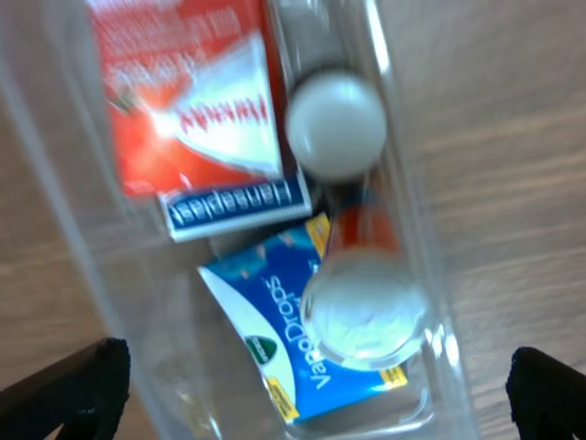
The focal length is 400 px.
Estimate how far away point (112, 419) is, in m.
0.09
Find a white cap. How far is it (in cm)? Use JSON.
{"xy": [336, 117], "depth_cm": 14.4}
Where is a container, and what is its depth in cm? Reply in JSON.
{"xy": [195, 377], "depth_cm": 27.6}
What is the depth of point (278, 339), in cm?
22.1
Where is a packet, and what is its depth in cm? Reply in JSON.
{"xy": [255, 280], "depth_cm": 21.3}
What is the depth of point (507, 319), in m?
0.24
